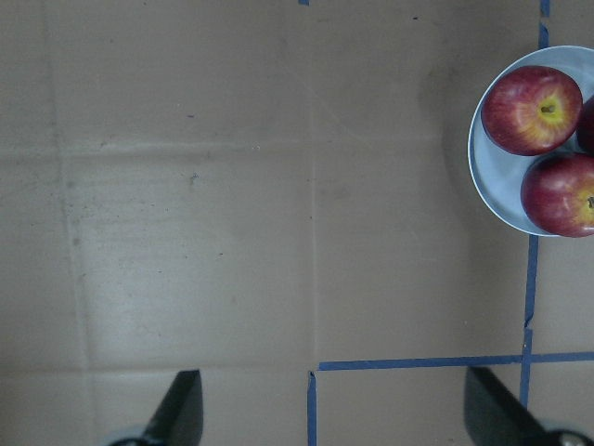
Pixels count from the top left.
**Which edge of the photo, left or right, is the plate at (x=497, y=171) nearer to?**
right

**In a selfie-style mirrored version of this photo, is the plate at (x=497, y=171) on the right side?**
no

